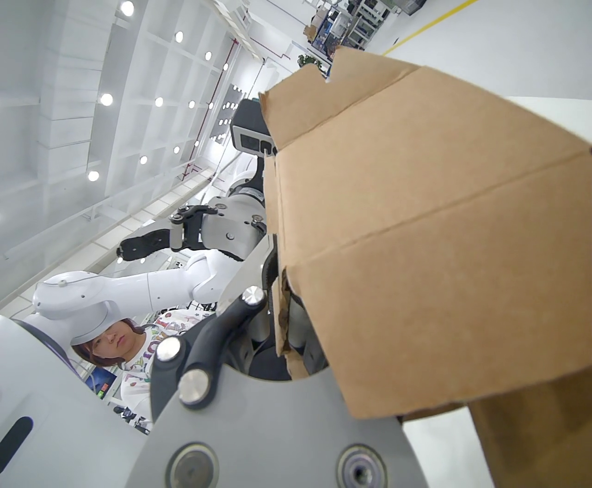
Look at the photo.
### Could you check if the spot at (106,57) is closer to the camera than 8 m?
yep

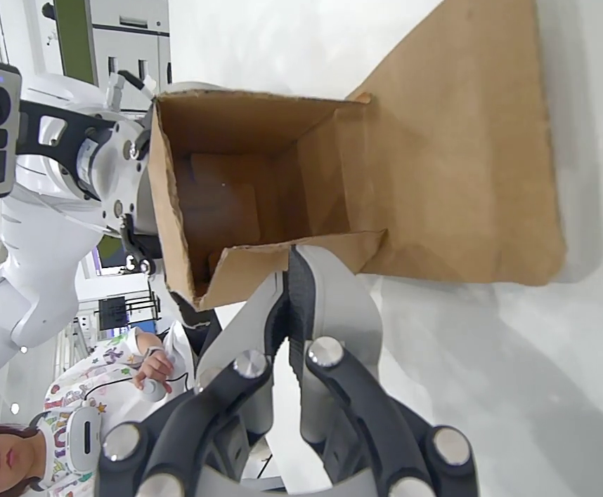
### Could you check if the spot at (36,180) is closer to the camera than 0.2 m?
nope

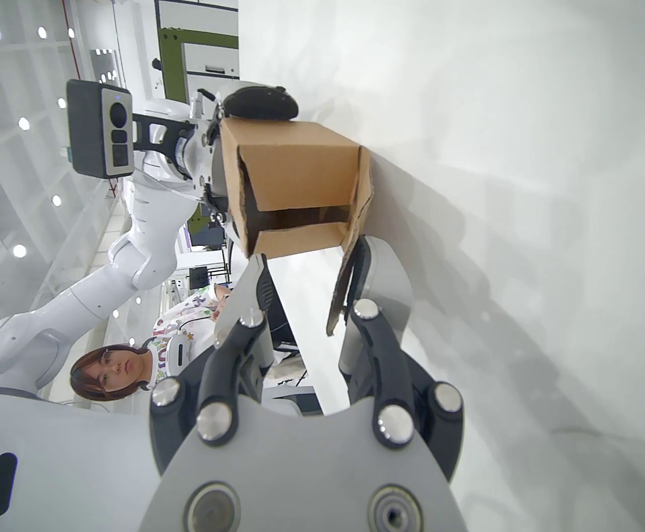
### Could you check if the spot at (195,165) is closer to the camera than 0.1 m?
nope

